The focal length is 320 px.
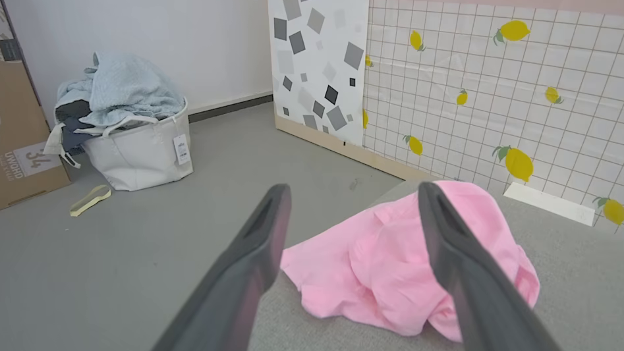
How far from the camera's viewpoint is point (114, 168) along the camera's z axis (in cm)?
118.5

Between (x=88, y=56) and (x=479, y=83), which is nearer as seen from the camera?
(x=479, y=83)

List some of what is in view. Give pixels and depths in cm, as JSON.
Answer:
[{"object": "grey floor", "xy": [52, 287], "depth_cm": 85.9}]

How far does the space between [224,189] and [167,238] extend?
0.280 m

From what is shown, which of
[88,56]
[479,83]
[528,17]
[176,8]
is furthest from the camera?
[176,8]

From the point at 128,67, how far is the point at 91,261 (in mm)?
627

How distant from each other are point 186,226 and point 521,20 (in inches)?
43.51

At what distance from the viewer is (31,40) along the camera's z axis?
1.230 meters

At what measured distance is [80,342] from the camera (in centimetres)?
71.9

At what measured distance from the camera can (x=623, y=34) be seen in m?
0.599

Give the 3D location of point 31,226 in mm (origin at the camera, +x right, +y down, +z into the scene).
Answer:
(-912, 165, 1091)

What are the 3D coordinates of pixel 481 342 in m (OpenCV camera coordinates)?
(0.032, 0.032, 0.058)

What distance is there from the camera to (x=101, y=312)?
0.783 m

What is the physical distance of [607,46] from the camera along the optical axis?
0.627 m

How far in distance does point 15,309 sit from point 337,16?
1235mm

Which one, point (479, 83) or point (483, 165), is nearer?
point (479, 83)

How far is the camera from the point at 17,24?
1.185m

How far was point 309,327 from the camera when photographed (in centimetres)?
29.8
